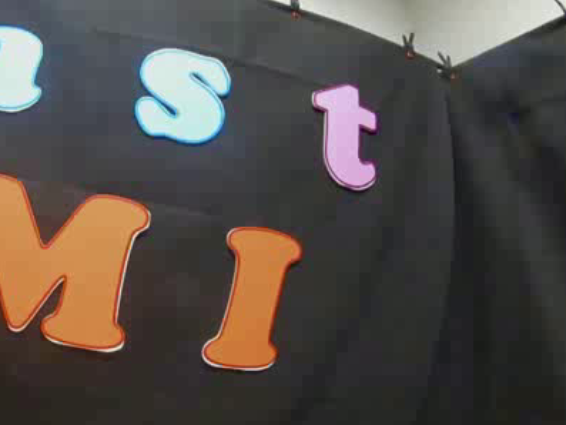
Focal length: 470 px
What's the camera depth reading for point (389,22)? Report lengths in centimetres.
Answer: 144.2 centimetres
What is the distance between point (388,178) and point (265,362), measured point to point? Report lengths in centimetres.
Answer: 56.5 centimetres
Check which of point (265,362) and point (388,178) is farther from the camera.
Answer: point (388,178)
